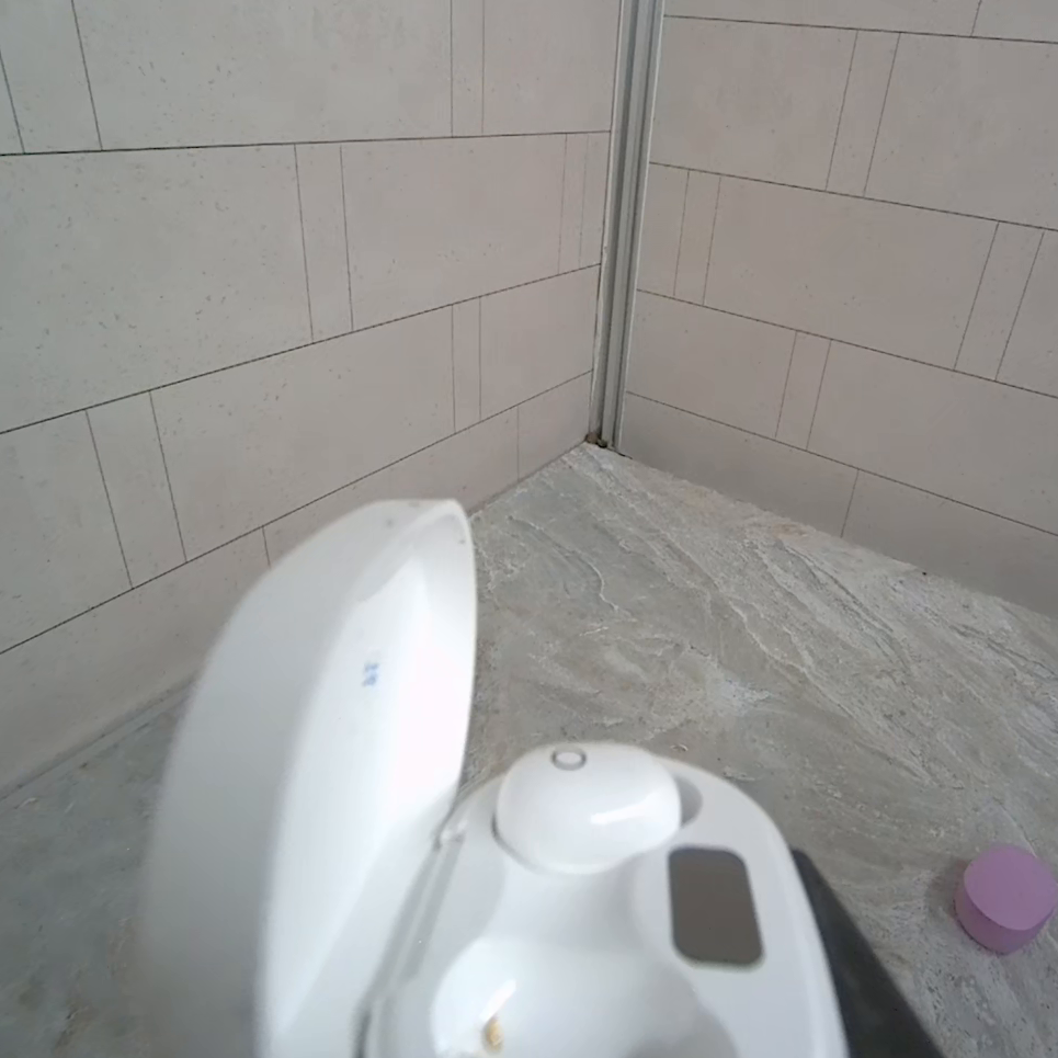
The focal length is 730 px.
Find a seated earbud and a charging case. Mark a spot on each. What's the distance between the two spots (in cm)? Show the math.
Seated earbud: at (590, 799), depth ~ 8.3 cm
Charging case: at (618, 987), depth ~ 6.6 cm
Gap in the image plane ~ 0.9 cm
Depth gap = 8.3 - 6.6 = 1.7 cm
Total distance = sqrt(gap in the image plane**2 + depth gap**2) = sqrt(0.9**2 + 1.7**2) = 1.9 cm
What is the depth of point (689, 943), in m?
0.07
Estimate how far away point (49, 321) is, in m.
0.41
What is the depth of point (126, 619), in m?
0.50
